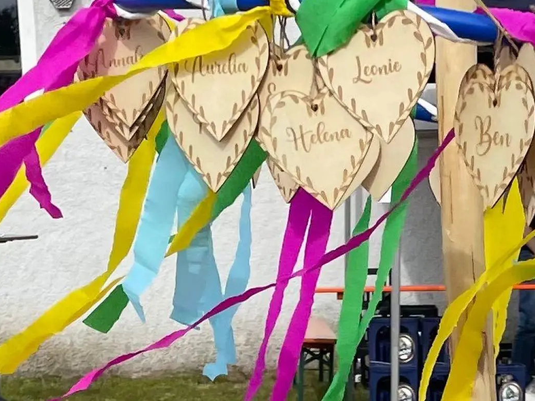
in the picture how much farther away the green crepe paper streamer @ (223, 203) is than point (178, 91)
Give it in millimeters. Answer in JSON. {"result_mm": 158}
I'm wondering how far the pink crepe paper streamer @ (281, 274) is from the green crepe paper streamer @ (223, 203). Give it in millimeters. Answer in JSON. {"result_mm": 125}
how far the heart-shaped wooden pendant @ (494, 127) from the magenta streamer @ (253, 292)
Give it in millimeters. Answer in JSON. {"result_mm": 298}
